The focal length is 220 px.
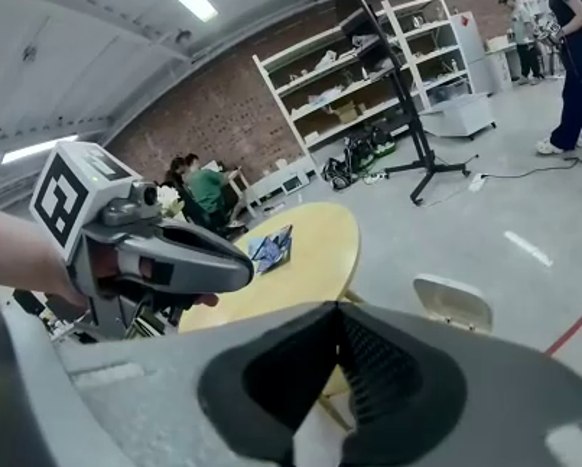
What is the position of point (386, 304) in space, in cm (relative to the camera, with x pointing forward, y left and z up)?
(110.0, -49.6, -39.6)

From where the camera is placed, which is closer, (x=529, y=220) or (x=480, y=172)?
(x=529, y=220)

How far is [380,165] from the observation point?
2480 millimetres

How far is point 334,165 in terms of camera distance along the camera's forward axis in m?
2.47

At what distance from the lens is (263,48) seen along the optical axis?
8.861 feet

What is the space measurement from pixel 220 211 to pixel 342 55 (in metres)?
2.62

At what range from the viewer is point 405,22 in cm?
220.0

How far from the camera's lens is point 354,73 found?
2676 millimetres

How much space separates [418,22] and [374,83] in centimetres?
117.1

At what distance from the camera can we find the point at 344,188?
8.307ft

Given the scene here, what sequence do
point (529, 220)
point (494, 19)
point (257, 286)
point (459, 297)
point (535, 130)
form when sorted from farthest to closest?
point (494, 19) > point (535, 130) > point (529, 220) > point (257, 286) > point (459, 297)

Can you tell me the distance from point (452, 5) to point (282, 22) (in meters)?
3.05

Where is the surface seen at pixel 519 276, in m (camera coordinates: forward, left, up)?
(0.685, -1.022, -0.255)

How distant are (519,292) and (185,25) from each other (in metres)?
4.11

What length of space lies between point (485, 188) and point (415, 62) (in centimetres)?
235.4

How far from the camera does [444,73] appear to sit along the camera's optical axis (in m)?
2.48

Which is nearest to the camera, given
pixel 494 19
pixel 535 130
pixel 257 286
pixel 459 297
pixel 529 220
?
pixel 459 297

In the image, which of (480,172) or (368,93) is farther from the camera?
(368,93)

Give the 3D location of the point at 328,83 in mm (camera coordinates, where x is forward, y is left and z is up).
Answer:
(2827, -500, 2286)

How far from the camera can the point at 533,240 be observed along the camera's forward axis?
0.71 metres

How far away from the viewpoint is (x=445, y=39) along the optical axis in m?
2.08

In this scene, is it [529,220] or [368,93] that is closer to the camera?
[529,220]

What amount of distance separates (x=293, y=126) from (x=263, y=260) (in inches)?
103.97
